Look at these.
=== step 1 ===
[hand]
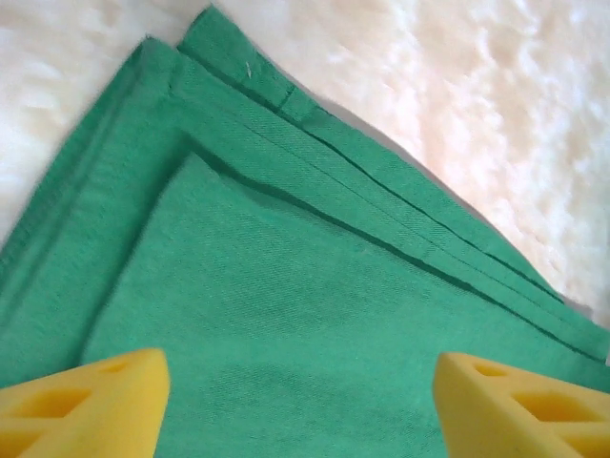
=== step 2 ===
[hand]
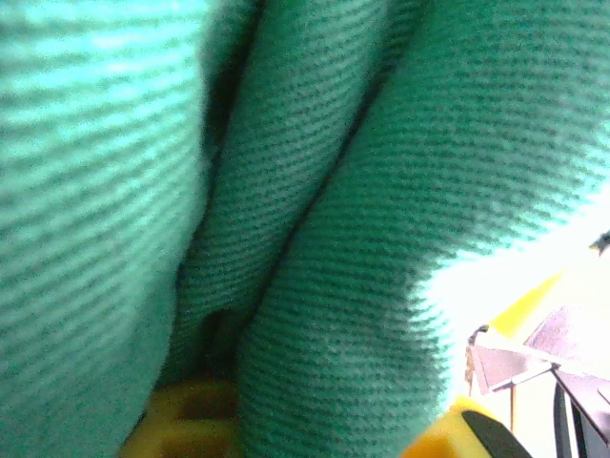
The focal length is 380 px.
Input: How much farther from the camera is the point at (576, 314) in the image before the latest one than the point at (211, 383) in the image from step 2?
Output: 316 mm
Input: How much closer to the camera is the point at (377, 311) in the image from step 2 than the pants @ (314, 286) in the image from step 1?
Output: 208 mm
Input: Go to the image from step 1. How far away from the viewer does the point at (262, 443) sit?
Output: approx. 253 mm
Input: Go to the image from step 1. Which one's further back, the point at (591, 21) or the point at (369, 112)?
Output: the point at (591, 21)
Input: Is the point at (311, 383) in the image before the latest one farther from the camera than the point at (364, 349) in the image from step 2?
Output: yes
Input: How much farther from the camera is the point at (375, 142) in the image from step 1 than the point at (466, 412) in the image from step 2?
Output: 198 mm
